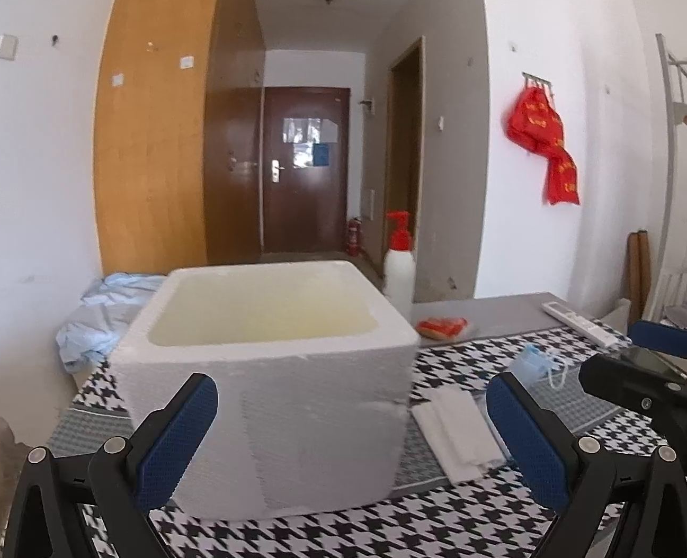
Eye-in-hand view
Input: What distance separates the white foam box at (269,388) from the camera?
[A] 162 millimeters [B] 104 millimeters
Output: [A]
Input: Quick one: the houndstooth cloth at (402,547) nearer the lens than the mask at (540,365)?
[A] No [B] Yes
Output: [B]
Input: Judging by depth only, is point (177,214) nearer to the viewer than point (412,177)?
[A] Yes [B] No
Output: [A]
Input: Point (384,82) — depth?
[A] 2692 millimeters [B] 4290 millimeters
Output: [A]
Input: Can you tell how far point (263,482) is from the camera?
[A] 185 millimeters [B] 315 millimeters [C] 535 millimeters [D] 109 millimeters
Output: [A]
